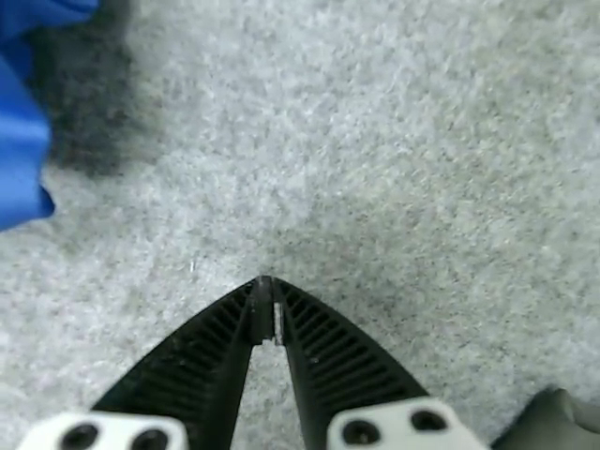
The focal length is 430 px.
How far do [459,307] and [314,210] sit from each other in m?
0.053

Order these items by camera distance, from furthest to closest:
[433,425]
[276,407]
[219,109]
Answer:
[276,407], [219,109], [433,425]

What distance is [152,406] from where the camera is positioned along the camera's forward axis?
80mm

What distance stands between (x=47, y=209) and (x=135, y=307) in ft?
0.140

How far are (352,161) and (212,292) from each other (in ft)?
0.172

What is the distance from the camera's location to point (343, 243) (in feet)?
0.382

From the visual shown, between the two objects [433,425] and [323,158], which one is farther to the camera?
[323,158]

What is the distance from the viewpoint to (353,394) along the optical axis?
8.2 cm

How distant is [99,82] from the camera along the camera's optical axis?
10.0cm

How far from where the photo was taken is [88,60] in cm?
9.9

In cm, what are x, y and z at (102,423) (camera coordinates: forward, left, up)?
(7.3, 3.2, -3.5)

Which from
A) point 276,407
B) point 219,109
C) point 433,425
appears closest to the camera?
point 433,425

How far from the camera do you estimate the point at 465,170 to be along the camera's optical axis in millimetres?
112

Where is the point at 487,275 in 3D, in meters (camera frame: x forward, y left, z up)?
(0.122, -0.057, -0.016)

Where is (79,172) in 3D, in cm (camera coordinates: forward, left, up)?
(10.6, 5.2, 1.1)

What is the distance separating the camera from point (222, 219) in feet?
0.368

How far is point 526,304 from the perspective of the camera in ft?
0.413

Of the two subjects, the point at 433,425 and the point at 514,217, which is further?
the point at 514,217

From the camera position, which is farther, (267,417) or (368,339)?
(267,417)

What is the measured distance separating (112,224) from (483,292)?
0.104m

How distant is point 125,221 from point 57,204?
0.017m

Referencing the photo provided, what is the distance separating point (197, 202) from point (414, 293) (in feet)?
0.217

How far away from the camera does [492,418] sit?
0.453 feet
